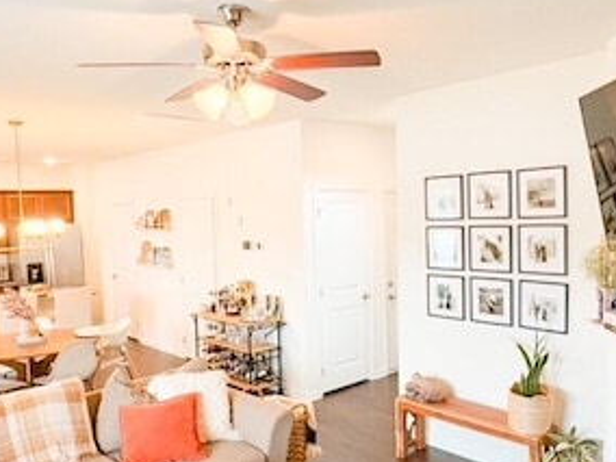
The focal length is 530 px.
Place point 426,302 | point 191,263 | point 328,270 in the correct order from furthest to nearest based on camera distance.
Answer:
1. point 191,263
2. point 328,270
3. point 426,302

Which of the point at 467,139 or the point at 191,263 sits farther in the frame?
the point at 191,263

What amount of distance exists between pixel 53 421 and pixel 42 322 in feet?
7.93

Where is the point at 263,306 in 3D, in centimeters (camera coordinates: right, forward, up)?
(-44, 528, -77)

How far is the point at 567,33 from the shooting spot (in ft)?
8.79

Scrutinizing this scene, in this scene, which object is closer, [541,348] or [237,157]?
[541,348]

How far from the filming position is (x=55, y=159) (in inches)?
299

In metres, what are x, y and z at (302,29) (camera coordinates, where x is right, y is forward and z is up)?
(-0.02, 2.53, 0.94)

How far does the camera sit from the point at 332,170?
196 inches

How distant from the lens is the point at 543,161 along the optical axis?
327cm

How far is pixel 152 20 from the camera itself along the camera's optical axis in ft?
7.84

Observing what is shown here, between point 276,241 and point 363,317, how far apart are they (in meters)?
1.18

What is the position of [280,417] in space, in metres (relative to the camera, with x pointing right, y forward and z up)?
(-0.15, 3.00, -1.08)

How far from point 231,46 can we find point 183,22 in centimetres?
52

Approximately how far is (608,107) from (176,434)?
2603mm

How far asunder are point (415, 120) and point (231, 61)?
7.00ft

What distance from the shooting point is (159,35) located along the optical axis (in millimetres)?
2575

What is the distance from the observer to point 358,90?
3.75 metres

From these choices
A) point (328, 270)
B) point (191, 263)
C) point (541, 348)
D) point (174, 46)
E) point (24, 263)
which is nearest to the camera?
point (174, 46)

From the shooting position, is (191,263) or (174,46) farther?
(191,263)

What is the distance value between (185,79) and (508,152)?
2125 millimetres

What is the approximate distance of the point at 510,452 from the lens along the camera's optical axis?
3440mm

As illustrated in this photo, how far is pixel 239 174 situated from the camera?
5.54 metres
